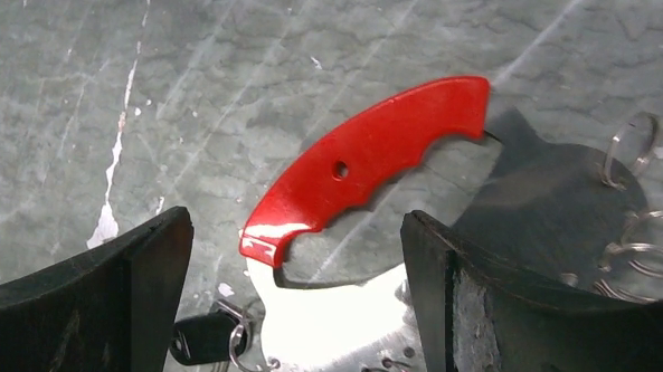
If the picture were rotated 270 degrees clockwise, would the red oblong fob near (380, 142) appear below or above the black-tagged key near (201, 335)?
(A) above
(B) below
(A)
Would a coin placed midway between the black-tagged key near (201, 335) and the red oblong fob near (380, 142) be on the right of the red oblong fob near (380, 142) in the photo?
(A) no
(B) yes
(A)
